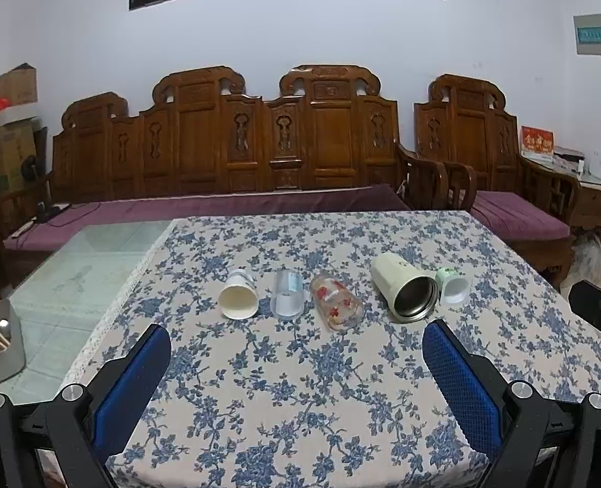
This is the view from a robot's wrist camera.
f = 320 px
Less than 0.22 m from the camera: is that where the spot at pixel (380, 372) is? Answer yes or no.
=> No.
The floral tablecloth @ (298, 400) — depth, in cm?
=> I'd say 39 cm.
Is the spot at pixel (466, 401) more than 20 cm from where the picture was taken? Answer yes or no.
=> No.
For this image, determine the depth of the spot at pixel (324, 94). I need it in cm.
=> I'd say 148 cm.
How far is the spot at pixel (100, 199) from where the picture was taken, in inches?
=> The camera is 63 in from the spot at pixel (100, 199).
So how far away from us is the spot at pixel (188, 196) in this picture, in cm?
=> Looks like 154 cm.
